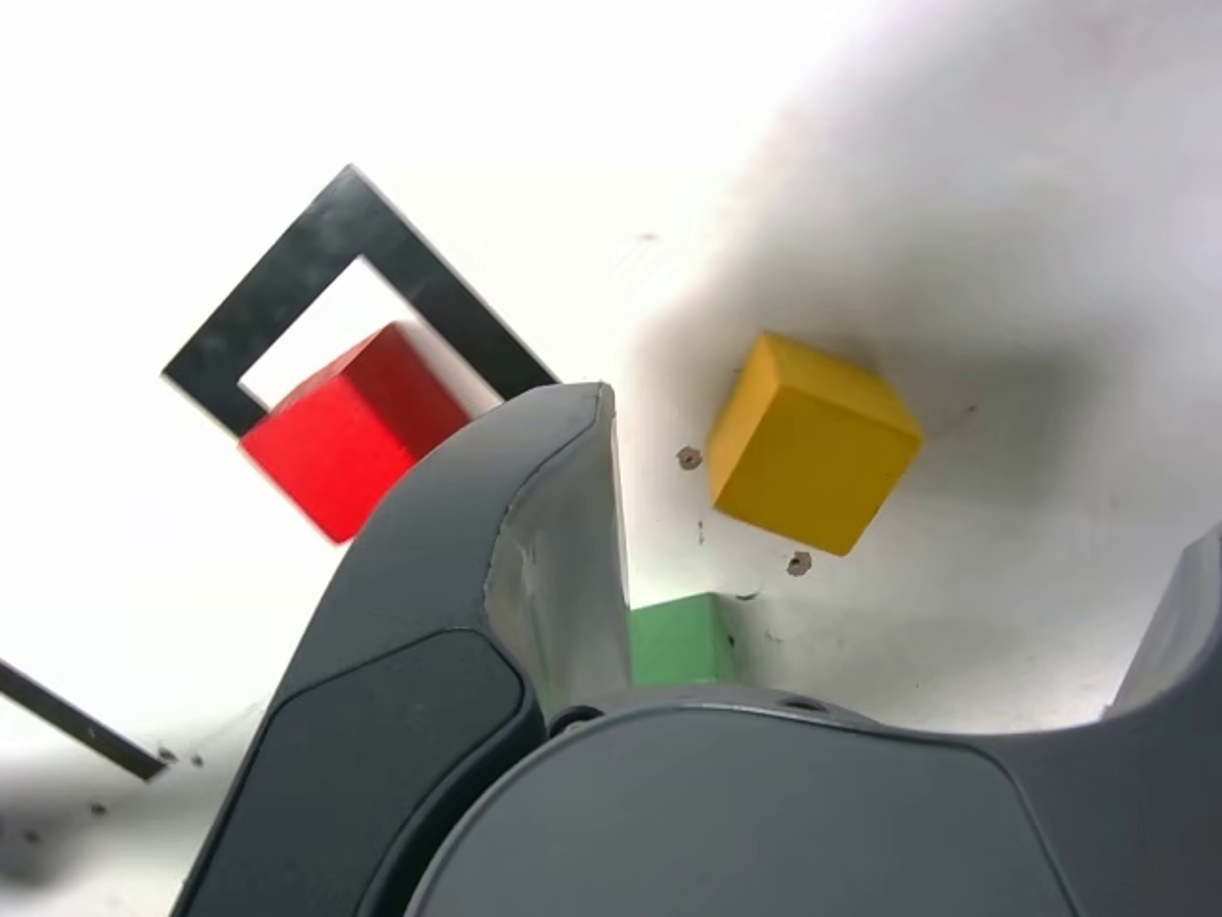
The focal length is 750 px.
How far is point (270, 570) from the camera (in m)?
0.272
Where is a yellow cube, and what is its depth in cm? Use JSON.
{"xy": [814, 444], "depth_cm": 18.5}
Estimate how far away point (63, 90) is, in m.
0.196
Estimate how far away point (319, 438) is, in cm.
19.6
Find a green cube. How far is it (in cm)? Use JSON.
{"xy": [684, 639], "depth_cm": 24.6}
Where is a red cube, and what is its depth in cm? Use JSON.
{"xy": [356, 428], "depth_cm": 19.4}
